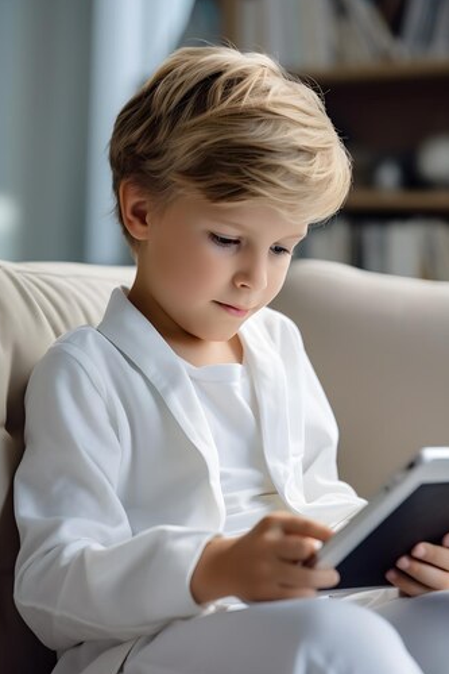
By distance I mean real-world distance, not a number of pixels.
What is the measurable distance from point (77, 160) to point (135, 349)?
1.84 metres

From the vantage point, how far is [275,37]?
2915mm

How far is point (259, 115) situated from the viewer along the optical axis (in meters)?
1.10

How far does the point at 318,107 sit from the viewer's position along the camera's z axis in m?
1.19

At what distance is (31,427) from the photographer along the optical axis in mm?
1067

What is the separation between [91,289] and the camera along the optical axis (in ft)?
4.33

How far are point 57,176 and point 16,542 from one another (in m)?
1.85

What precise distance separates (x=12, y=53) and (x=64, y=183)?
12.7 inches

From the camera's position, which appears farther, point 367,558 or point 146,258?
point 146,258

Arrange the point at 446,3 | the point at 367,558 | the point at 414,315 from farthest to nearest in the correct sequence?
1. the point at 446,3
2. the point at 414,315
3. the point at 367,558

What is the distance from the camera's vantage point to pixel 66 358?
3.57 ft

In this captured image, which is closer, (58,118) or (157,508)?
(157,508)

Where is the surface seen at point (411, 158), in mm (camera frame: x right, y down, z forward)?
(449, -426, 2875)

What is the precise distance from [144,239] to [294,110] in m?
0.19

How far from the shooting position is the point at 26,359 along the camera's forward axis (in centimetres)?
117

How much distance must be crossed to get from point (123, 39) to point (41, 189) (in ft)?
1.46

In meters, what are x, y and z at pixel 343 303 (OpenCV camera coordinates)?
(0.14, -0.04, 1.43)

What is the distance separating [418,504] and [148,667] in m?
0.25

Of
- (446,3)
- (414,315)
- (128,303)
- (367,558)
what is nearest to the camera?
(367,558)

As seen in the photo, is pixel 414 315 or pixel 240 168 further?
pixel 414 315

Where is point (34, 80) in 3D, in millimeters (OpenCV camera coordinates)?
(-441, -594, 2792)

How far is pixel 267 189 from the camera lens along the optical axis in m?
1.07

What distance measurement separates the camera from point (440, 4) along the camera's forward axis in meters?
2.77
